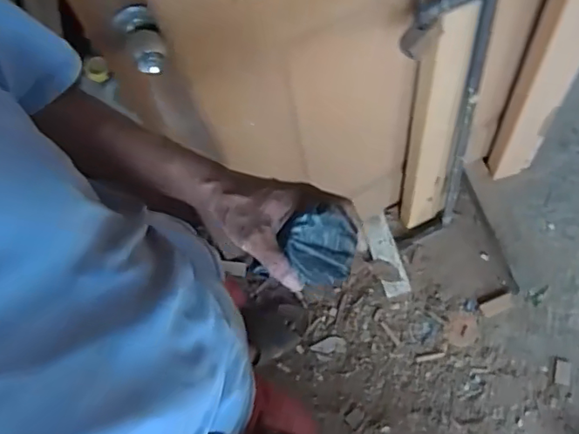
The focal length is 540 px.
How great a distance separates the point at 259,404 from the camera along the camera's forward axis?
0.753 metres

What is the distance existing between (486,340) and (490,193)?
1.411 feet

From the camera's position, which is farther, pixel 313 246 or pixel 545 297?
pixel 545 297

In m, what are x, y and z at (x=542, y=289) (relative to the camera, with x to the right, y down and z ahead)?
(0.708, 0.204, 1.431)

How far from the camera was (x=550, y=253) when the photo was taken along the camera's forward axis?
1.470m

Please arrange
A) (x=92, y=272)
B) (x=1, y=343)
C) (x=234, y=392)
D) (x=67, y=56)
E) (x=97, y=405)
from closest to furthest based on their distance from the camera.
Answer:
(x=1, y=343)
(x=97, y=405)
(x=92, y=272)
(x=67, y=56)
(x=234, y=392)

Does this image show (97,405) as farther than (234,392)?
No

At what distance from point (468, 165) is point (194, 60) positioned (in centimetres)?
97.2

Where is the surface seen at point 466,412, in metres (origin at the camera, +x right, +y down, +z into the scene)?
(0.454, 0.502, 1.340)

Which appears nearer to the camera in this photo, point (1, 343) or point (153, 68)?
point (1, 343)

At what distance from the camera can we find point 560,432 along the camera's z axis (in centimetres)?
132.4

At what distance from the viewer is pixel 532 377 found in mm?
1371

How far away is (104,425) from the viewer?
295 mm

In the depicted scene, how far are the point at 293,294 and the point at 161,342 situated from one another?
41.84 inches

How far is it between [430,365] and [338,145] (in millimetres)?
674

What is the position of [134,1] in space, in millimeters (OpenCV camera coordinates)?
(-196, -279, 727)

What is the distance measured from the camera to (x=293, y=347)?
1393 mm

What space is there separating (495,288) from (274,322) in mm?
614

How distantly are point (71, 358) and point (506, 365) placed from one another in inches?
52.03

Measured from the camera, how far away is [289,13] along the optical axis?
782 mm

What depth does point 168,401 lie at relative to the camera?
37.2cm

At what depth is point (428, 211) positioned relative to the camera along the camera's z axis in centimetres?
147.0

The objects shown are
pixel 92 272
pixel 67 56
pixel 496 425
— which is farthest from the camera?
pixel 496 425
